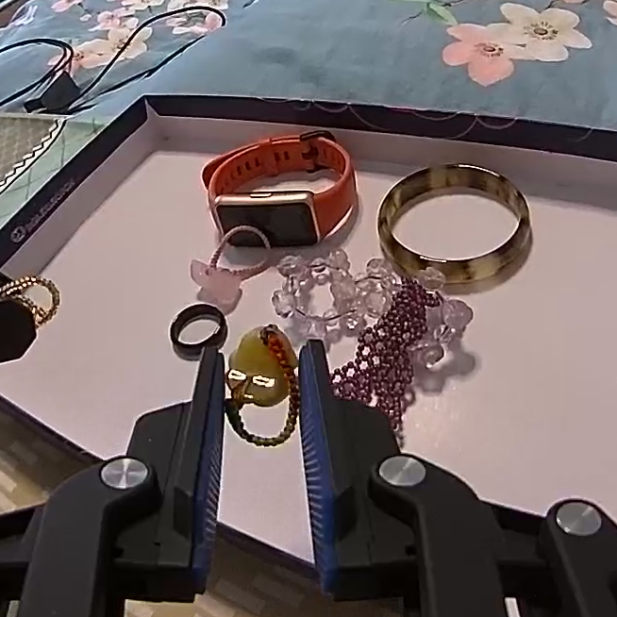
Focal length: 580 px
Question: Is the orange watch located at 292,218 small enough across to fit a 100 millimeters opening? (Y/N)
Answer: Y

Question: Please give distance of the tray located at 596,379 from the orange watch located at 292,218.
Answer: ~131 millimeters

